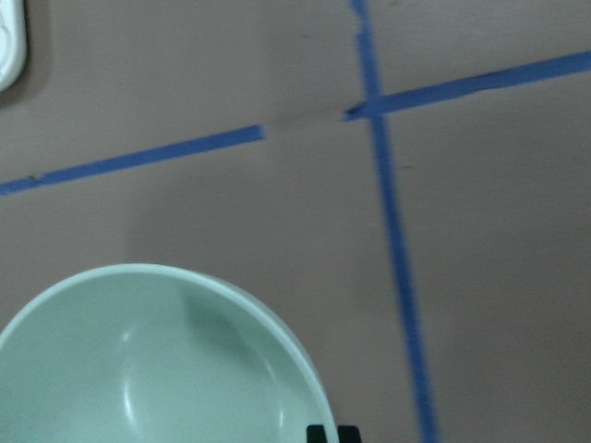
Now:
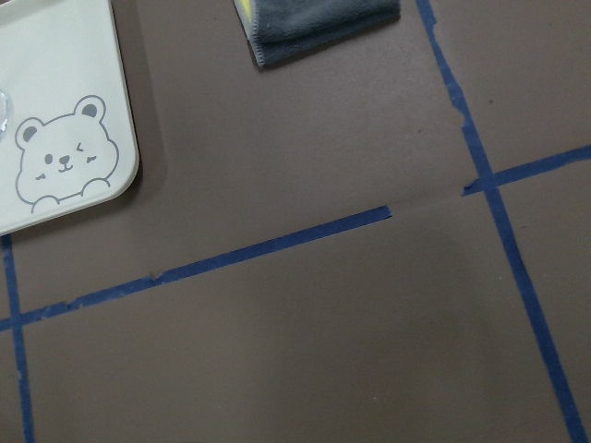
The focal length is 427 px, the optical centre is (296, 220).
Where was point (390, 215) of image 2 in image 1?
[262, 136]
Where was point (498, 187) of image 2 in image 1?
[387, 114]
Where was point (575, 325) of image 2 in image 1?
[439, 289]
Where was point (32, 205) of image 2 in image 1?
out of view
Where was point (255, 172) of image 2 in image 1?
[135, 73]
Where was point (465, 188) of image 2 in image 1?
[350, 112]
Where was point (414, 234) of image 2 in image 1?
[283, 162]
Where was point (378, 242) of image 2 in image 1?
[245, 166]
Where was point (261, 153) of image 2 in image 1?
[144, 52]
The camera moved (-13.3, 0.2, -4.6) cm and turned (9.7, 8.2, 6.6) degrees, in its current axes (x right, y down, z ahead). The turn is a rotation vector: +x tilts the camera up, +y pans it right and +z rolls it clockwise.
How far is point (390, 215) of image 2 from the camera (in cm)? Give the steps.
Match in image 1: (262, 136)
Lens distortion: small
Corrected for the turn = (262, 136) rotated by (-9.7, -8.2, -6.6) degrees = (195, 216)
Disparity in x = 195 - 390 = -195 px
Pixels from centre = 195 - 296 = -101 px
Depth = (focal length * move right - pixels from centre * move ahead) / disparity = (427 * (-13.3) - (-101) * (-4.6)) / (-195) = (-5679.1 - 464.6) / (-195) = -6143.7 / (-195) = 31.5 cm
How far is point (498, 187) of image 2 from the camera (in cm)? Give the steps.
Match in image 1: (387, 114)
Lens distortion: small
Corrected for the turn = (387, 114) rotated by (-9.7, -8.2, -6.6) degrees = (315, 184)
Disparity in x = 315 - 498 = -183 px
Pixels from centre = 315 - 296 = 19 px
Depth = (focal length * move right - pixels from centre * move ahead) / disparity = (427 * (-13.3) - 19 * (-4.6)) / (-183) = (-5679.1 - (-87.4)) / (-183) = -5591.7 / (-183) = 30.6 cm
